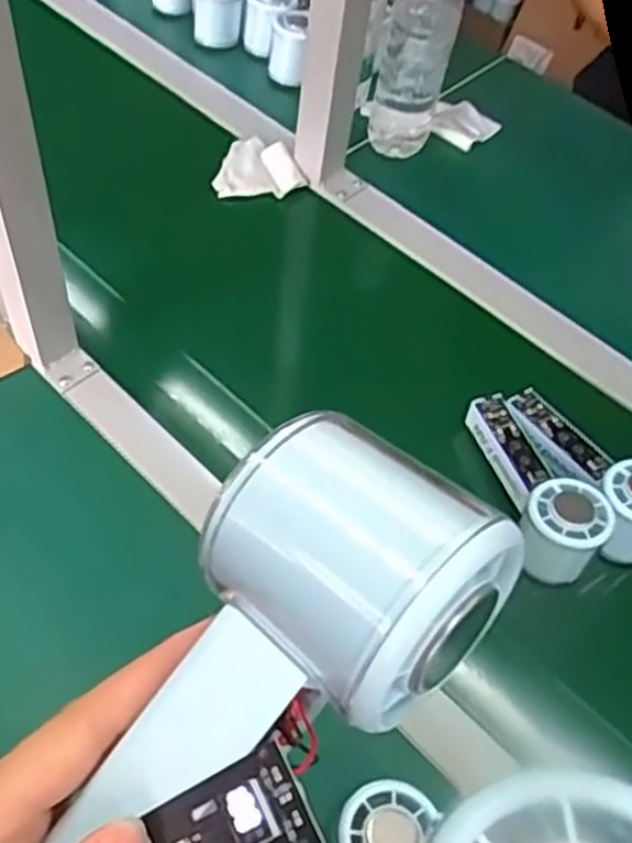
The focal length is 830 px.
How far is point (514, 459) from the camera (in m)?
0.581
